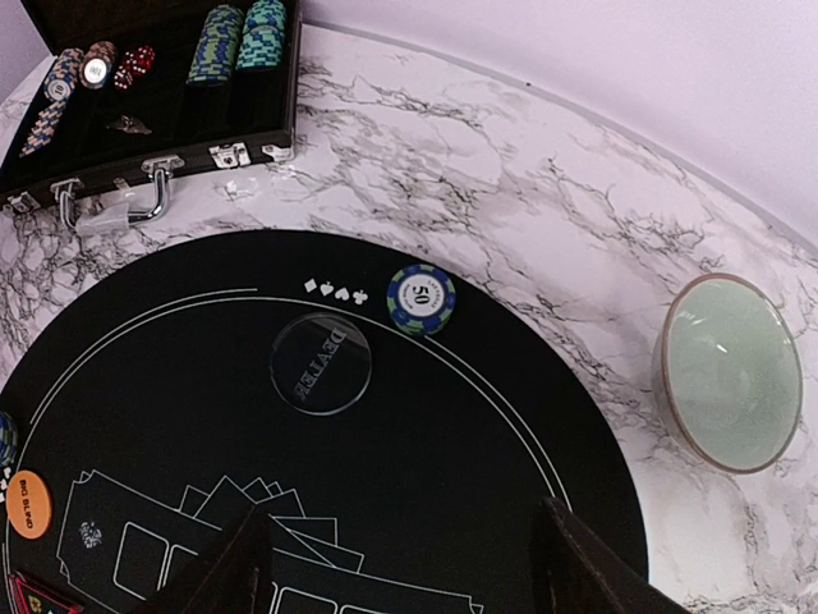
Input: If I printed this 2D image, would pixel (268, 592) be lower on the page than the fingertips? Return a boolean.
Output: True.
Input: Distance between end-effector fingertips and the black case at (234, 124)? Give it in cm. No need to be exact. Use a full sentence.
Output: The gap between the jaw tips and the black case at (234, 124) is about 32 cm.
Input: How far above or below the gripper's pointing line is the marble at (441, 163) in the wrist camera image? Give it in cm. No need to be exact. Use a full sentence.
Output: In the end effector frame, the vertical misalignment between the approach axis and the marble at (441, 163) is 4 cm up.
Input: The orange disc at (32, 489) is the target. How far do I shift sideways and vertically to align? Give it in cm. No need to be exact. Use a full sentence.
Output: Aligning the claw with the orange disc at (32, 489) in the gripper frame takes 25 cm left and 12 cm down.
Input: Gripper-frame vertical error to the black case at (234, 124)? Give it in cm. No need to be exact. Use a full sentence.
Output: The up/down move of the end effector in its own frame that lines it up with the black case at (234, 124) is 8 cm up.
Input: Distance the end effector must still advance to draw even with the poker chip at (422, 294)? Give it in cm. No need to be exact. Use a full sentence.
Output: The axial distance from the jaws to the poker chip at (422, 294) is 17 cm.
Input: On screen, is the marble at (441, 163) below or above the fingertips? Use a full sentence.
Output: In the picture, the marble at (441, 163) is above the fingertips.
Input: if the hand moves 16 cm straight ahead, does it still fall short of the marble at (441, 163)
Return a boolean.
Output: true
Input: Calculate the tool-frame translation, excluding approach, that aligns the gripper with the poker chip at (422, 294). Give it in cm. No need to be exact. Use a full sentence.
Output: The in-plane displacement from the gripper axis to the poker chip at (422, 294) amounts to 1 cm right and 2 cm down.
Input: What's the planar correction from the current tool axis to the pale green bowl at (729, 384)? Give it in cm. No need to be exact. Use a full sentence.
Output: The sideways and vertical offset from the gripper's axis to the pale green bowl at (729, 384) is 22 cm right and 6 cm down.
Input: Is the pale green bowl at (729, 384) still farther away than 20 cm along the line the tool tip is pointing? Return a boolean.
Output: false
